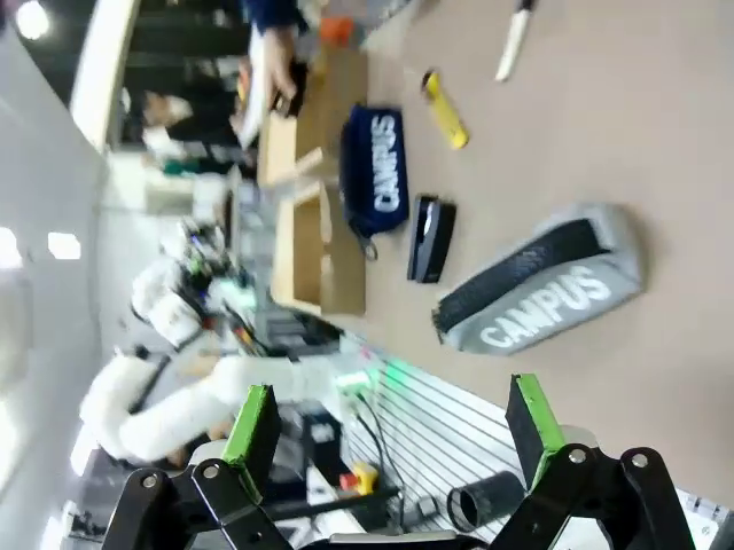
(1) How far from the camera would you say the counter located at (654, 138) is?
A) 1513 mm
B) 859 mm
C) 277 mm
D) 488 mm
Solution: C
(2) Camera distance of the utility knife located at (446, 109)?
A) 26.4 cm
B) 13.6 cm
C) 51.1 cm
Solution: C
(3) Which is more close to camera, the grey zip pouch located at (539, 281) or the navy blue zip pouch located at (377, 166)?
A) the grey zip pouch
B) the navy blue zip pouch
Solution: A
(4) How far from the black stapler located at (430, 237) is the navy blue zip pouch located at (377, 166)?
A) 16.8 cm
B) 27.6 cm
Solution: A
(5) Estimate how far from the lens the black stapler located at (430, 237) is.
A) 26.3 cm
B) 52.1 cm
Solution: B
